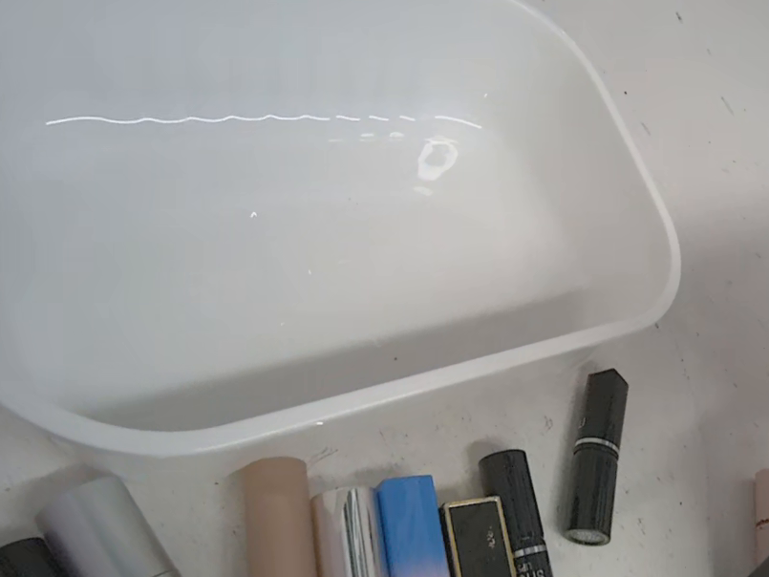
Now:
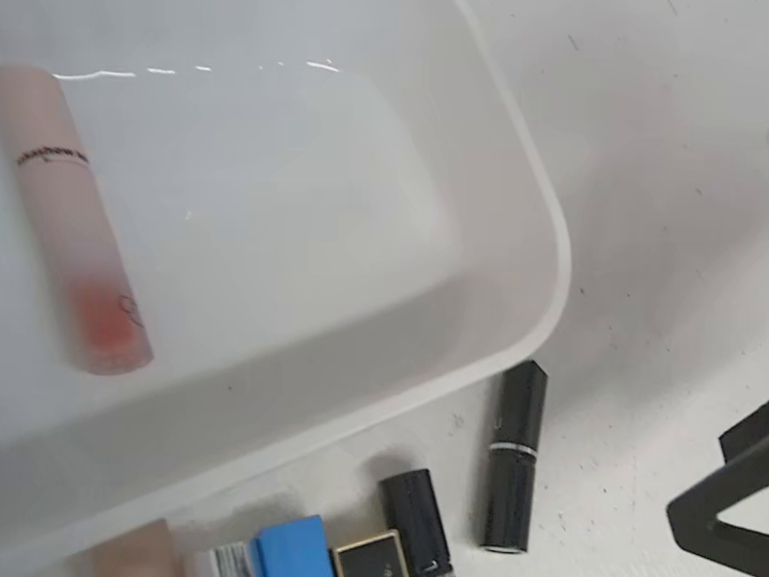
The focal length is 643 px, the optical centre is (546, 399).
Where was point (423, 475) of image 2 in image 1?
[520, 455]
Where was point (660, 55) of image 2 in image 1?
[720, 146]
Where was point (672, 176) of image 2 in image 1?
[735, 242]
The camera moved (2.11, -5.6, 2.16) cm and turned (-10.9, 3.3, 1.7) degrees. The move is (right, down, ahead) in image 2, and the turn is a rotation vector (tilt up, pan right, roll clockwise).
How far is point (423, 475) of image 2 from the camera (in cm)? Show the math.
Match in image 1: (520, 455)
Lens distortion: small
Without the rotation = (520, 455) rotated by (10.9, -3.3, -1.7) degrees = (482, 334)
Disparity in y = 334 − 475 = -141 px
Pixels from centre = 334 − 399 = -65 px
Depth = (focal length × move down − pixels from centre × move ahead) / disparity = (643 × (-5.6) − (-65) × 2.16) / (-141) = (-3600.8 − (-140.4)) / (-141) = -3460.4 / (-141) = 24.5 cm
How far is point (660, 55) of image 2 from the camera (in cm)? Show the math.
Match in image 1: (720, 146)
Lens distortion: small, but non-square pixels can throw off triangulation
Depth ≈ 41.0 cm
